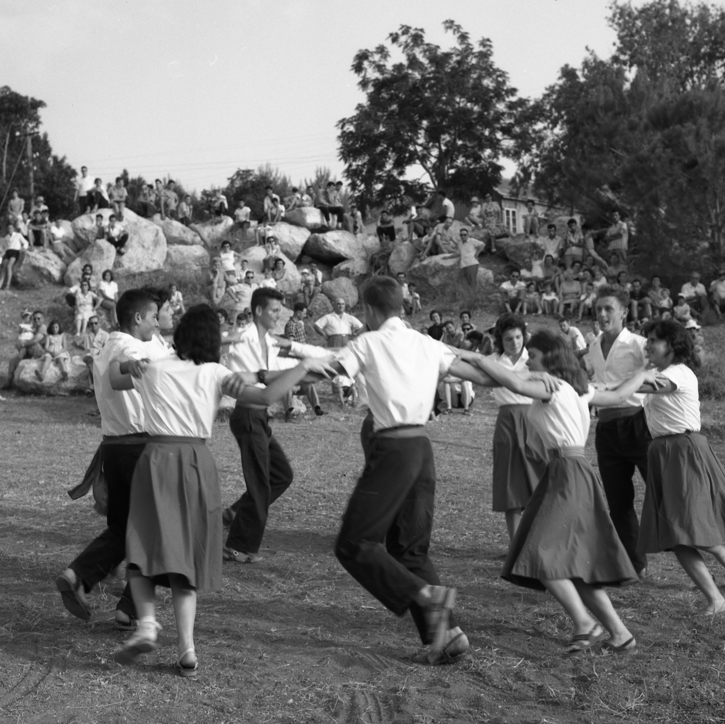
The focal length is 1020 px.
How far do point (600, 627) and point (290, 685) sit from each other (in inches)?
65.8

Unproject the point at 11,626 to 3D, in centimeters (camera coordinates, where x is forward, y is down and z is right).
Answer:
(568, 147, -195)

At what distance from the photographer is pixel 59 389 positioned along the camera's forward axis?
18.7m

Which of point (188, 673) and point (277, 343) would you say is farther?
point (277, 343)

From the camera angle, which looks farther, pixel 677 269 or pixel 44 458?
pixel 677 269

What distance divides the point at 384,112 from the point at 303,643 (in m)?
29.9

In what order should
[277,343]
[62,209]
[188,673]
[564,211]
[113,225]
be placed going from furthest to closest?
[62,209], [564,211], [113,225], [277,343], [188,673]

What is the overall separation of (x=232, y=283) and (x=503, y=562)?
1733cm

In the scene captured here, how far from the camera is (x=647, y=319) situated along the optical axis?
18.4 meters

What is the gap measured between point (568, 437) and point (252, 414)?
277 cm

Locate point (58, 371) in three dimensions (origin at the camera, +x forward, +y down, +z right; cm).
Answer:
(1876, 18, -558)

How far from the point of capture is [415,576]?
16.5ft

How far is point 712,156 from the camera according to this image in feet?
70.8

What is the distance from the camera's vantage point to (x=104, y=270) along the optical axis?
2413 cm

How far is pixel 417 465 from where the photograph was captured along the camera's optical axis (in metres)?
5.07

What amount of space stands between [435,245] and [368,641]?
2111 cm

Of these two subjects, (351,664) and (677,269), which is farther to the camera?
(677,269)

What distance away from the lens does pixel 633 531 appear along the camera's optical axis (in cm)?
699

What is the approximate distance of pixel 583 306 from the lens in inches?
842

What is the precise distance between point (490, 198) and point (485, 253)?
570 cm

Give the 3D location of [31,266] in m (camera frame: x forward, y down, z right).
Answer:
(26.68, -2.49, -8.62)

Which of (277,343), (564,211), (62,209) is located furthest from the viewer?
(62,209)

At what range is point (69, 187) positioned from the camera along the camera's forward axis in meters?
53.6
